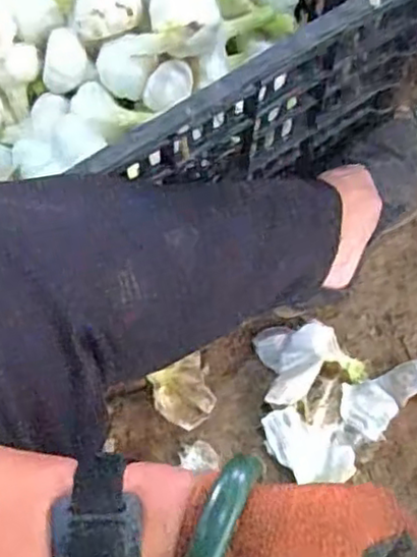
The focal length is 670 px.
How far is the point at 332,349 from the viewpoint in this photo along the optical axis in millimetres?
607

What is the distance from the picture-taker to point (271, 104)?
1.740 feet

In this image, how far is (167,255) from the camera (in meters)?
0.422

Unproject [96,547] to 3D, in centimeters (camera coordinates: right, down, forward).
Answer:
(-4.6, 10.9, 26.2)

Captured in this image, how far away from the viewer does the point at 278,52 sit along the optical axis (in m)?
0.473

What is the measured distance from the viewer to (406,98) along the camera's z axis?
0.712m

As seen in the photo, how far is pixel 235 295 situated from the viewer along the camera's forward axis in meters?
0.468

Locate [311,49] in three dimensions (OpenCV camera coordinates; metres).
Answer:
(0.070, -0.148, 0.484)

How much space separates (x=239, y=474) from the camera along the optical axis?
27.6cm

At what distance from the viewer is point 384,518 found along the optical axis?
0.262m

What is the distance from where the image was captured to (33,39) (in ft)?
1.936

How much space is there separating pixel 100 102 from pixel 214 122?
0.127m

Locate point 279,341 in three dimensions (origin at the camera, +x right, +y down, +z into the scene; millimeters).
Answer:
(66, 60, 627)
